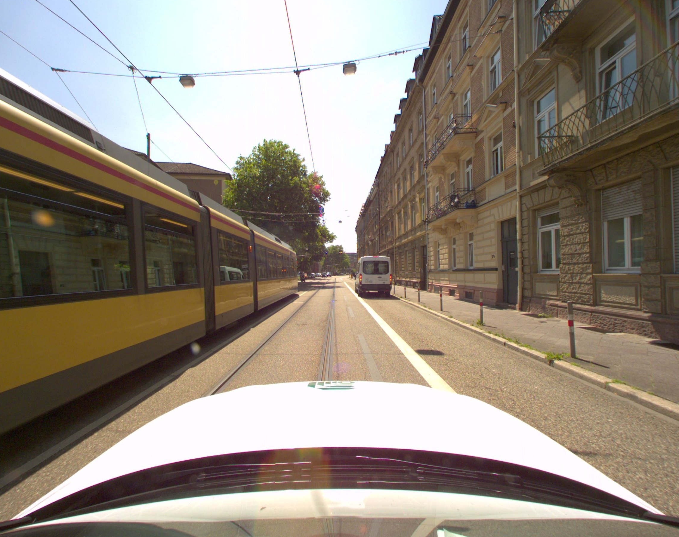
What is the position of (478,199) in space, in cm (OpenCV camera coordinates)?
(623, -307, 1332)

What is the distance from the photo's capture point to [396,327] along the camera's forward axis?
808cm

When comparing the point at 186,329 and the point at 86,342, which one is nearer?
the point at 86,342

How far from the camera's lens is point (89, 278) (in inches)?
128

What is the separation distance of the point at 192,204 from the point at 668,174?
9.46 m

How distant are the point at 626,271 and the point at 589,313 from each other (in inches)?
49.5

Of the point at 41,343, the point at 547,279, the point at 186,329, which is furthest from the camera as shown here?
the point at 547,279

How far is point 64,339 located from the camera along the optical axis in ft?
8.90

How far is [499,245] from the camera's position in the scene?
39.2 feet

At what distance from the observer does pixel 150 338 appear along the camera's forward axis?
3.99m

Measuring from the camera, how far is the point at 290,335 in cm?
725

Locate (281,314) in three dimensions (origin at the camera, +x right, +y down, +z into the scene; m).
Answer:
(-2.23, 1.70, 10.83)

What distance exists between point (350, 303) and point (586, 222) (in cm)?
923

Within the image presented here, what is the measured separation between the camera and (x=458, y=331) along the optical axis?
25.3ft

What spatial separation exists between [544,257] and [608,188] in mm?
3002

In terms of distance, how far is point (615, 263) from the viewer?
7.68 metres

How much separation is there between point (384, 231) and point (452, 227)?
2320cm

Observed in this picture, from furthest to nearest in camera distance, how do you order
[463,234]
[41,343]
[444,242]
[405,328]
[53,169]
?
1. [444,242]
2. [463,234]
3. [405,328]
4. [53,169]
5. [41,343]

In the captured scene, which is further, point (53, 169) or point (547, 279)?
point (547, 279)

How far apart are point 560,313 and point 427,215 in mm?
12773

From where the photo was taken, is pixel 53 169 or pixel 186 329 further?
pixel 186 329

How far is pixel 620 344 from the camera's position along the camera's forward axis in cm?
574

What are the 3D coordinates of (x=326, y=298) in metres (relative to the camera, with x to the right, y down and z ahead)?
(-0.83, 1.81, 17.42)
